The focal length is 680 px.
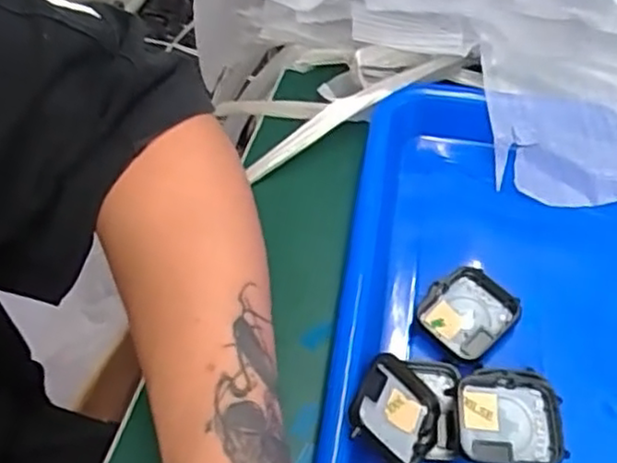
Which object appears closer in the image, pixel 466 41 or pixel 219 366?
pixel 219 366

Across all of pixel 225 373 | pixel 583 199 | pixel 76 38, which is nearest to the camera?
pixel 225 373

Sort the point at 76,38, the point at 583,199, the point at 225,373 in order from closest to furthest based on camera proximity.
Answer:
the point at 225,373, the point at 76,38, the point at 583,199

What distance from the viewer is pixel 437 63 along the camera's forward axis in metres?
0.39

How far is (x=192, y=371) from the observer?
236mm

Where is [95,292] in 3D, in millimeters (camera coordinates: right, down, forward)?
(-328, 94, 1052)

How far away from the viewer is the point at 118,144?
30.1 cm

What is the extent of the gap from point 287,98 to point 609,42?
0.18 metres

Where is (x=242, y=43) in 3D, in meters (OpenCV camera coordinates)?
(-0.044, -0.124, 0.448)

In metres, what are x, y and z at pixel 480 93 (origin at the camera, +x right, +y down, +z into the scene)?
(0.096, -0.077, 0.377)

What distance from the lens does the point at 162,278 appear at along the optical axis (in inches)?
10.33

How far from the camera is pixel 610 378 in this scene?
0.31 meters

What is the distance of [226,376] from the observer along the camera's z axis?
0.23 m

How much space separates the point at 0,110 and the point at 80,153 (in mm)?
36

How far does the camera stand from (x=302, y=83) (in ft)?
1.36

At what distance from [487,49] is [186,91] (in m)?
0.17

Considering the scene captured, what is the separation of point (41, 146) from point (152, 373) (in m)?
0.11

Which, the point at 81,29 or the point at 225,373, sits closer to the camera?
the point at 225,373

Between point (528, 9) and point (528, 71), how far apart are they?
44 millimetres

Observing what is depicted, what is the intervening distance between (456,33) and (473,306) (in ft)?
0.51

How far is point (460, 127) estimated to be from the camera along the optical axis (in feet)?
1.25

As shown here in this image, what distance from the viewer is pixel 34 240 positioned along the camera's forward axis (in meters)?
0.33

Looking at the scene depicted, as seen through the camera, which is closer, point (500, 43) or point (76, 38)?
point (76, 38)
